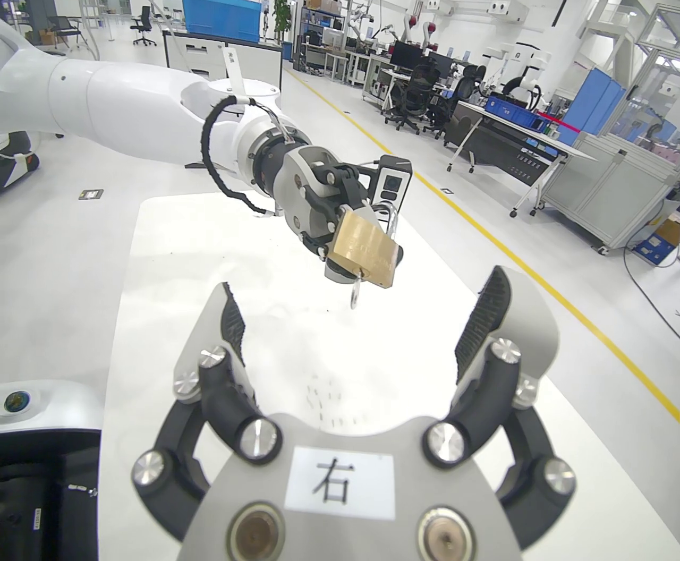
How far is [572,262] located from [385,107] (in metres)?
3.961

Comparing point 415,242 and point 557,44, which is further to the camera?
point 557,44

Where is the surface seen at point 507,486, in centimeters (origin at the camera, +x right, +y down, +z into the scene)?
(4.3, 5.4, 6.1)

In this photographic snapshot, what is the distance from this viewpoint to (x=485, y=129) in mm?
3045

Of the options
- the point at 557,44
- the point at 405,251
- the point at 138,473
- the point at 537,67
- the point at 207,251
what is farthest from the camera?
the point at 557,44

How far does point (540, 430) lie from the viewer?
0.218ft

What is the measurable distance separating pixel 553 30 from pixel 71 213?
282.79 inches

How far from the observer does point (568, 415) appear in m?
0.355

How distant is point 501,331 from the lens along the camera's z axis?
7.8 cm

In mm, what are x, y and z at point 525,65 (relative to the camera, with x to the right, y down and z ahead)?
(2542, -2827, 3275)

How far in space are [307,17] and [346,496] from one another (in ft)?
24.330

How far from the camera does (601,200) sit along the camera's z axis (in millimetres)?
2349

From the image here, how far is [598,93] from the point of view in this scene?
10.871 ft

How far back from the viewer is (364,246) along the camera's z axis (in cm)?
15.5

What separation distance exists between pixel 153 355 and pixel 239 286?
0.156 m

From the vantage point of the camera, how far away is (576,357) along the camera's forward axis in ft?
4.655

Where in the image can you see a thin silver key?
(355, 290)

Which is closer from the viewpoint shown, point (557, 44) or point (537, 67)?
point (537, 67)
